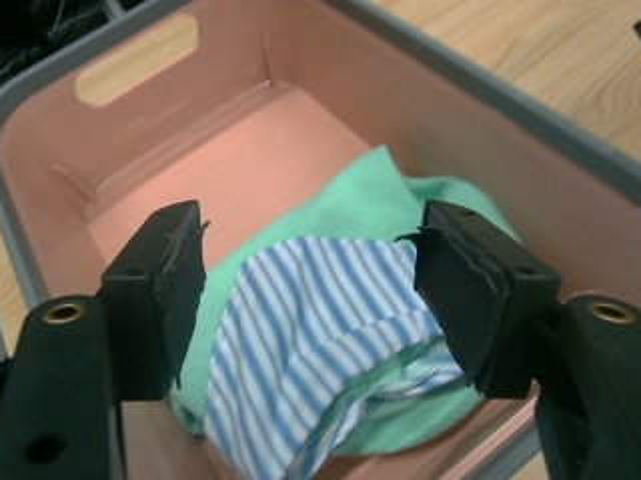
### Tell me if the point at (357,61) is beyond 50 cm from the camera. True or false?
false

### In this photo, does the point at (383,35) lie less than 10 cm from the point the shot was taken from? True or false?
false

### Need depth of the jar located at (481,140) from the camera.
I don't see a jar.

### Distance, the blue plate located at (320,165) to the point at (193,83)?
There isn't a blue plate in this view.

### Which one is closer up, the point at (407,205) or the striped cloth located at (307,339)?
That's the striped cloth located at (307,339).

